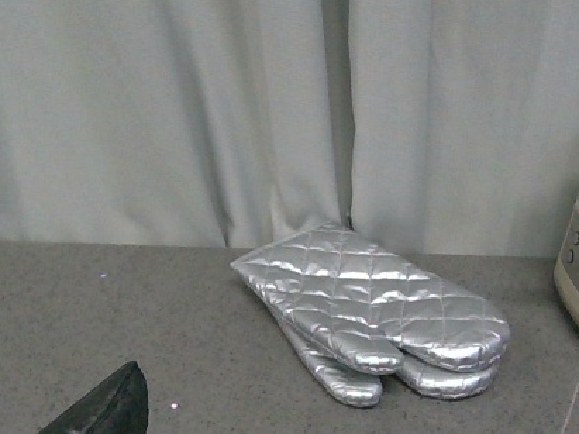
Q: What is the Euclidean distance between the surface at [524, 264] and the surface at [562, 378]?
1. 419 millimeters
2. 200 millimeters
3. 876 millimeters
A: 2
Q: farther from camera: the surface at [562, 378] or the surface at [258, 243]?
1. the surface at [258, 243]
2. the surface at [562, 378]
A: 1
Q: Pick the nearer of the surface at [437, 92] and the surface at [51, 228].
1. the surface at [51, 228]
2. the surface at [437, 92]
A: 2
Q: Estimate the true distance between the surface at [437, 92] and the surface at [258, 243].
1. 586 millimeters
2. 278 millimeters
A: 2
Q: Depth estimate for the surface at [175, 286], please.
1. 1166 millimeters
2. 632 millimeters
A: 2
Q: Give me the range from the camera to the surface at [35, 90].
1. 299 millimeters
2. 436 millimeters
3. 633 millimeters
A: 3
